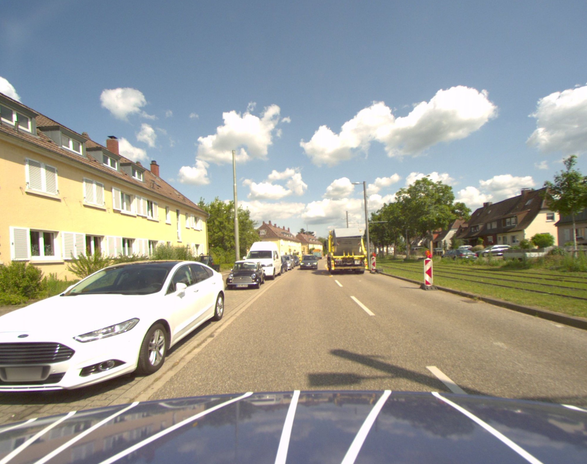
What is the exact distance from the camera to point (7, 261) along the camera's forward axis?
10.3 m

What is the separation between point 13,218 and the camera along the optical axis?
10746mm

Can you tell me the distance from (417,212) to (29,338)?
1566 inches

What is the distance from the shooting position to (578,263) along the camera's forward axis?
13.5 metres

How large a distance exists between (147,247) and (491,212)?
2221 inches

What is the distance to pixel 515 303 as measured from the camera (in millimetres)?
7006

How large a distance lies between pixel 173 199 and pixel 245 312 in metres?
19.0

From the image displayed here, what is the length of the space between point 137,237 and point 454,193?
34.0m

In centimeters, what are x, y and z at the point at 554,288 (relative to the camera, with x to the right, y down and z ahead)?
(941, 205, 940)

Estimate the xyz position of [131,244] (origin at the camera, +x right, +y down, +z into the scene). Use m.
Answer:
(-10.96, 0.88, 18.33)

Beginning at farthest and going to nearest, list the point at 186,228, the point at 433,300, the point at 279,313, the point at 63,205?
the point at 186,228 > the point at 63,205 > the point at 433,300 > the point at 279,313

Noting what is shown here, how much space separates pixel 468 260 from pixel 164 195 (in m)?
27.1

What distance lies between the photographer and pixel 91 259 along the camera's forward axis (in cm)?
1223

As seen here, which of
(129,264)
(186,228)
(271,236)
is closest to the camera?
(129,264)

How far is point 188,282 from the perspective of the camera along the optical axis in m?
5.12

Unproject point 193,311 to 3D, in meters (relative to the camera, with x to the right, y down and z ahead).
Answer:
(-1.82, 1.46, 4.79)

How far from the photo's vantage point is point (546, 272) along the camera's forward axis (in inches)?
587

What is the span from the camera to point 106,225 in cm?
1553

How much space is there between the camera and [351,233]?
1781cm

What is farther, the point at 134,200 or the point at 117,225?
the point at 134,200

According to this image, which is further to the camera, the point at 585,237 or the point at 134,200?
the point at 585,237

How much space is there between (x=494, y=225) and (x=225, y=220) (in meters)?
43.4

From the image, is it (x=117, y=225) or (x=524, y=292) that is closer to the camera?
(x=524, y=292)
